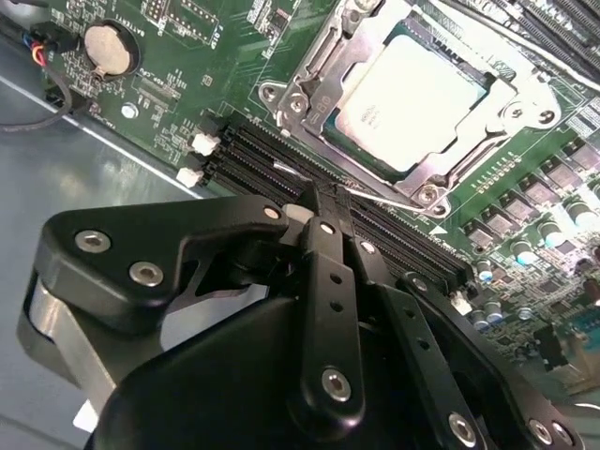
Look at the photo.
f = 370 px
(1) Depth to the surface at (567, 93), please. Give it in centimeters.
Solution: 13.5 cm.
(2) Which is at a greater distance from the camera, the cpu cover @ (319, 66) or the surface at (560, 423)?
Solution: The cpu cover @ (319, 66).
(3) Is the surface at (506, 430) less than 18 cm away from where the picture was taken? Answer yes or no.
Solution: Yes.
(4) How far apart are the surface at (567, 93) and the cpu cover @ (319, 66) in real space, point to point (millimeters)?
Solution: 92 mm.
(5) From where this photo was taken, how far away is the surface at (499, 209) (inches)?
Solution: 6.5 in.
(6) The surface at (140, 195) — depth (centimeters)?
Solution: 18.2 cm.
